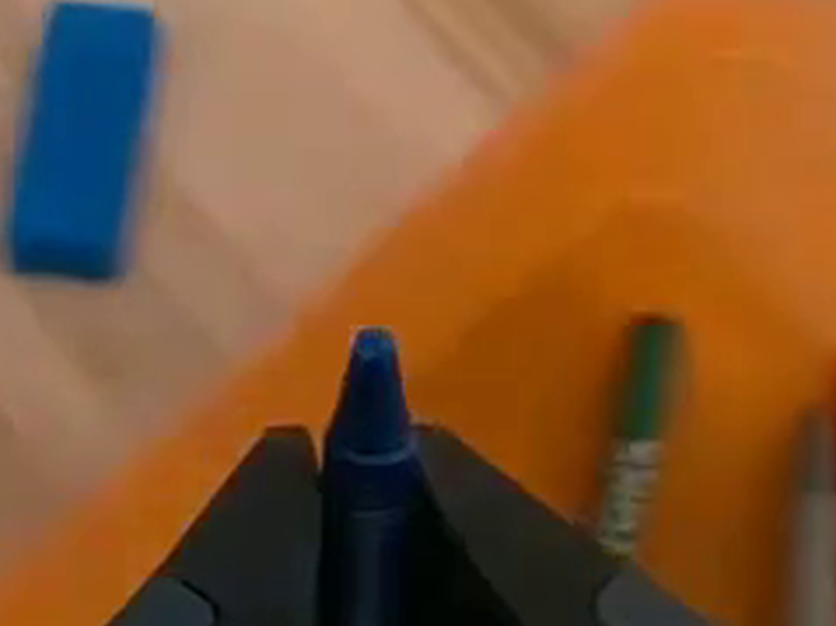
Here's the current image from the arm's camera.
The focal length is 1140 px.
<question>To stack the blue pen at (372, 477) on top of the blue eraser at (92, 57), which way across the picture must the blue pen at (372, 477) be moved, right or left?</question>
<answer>left</answer>
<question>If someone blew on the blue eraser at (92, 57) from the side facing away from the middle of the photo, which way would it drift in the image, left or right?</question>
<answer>right</answer>
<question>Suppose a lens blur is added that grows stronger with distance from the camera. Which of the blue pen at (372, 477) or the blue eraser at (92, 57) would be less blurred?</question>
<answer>the blue pen</answer>
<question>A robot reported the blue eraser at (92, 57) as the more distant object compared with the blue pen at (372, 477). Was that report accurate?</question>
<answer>yes</answer>
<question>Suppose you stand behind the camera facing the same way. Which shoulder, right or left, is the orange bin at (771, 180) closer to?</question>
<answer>right</answer>
